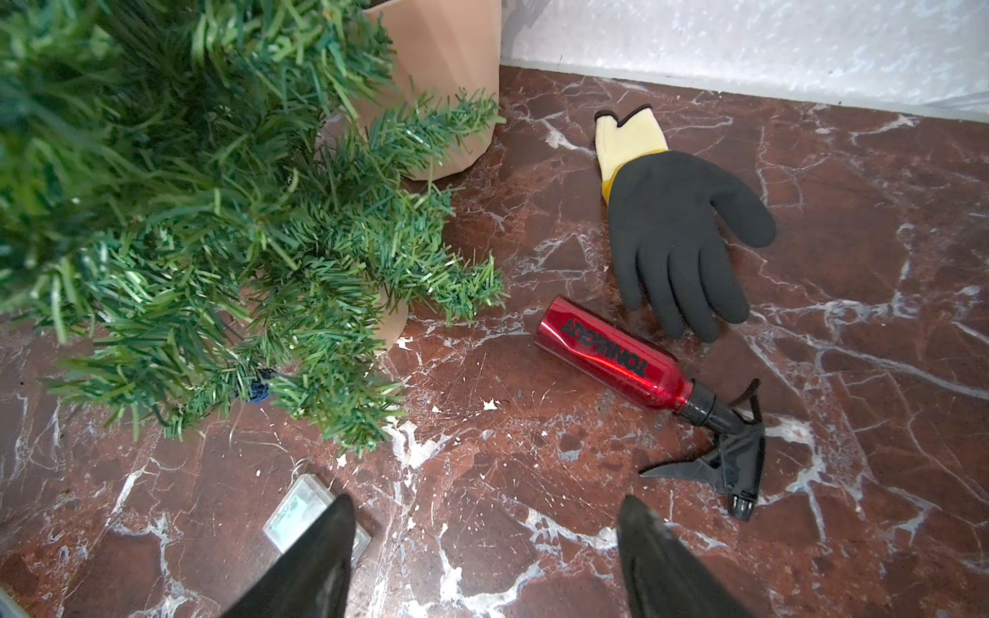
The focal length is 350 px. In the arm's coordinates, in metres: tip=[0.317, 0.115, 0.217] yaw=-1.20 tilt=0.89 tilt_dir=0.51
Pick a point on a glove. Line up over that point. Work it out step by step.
Glove: pixel (661, 187)
Going straight down, the gripper lands at: (526, 487)
Gap right in the picture ≈ 0.140 m
Gap up in the picture ≈ 0.243 m
Picture right, in the arm's axes = (cos(yaw), sin(yaw)) = (cos(-1.20), sin(-1.20)) = (0.362, -0.932)
Picture up, in the arm's axes = (-sin(yaw), cos(yaw)) = (0.932, 0.362)
Move = gap right × picture right + gap up × picture up = 0.140 × (0.362, -0.932) + 0.243 × (0.932, 0.362) = (0.277, -0.043) m
Target = tip + move = (0.317, 0.115) + (0.277, -0.043) = (0.594, 0.072) m
Length of the move = √(0.277² + (-0.043)²) = 0.280 m
Lined up to begin with (within 0.02 m)? 0.280 ≥ 0.02, so no
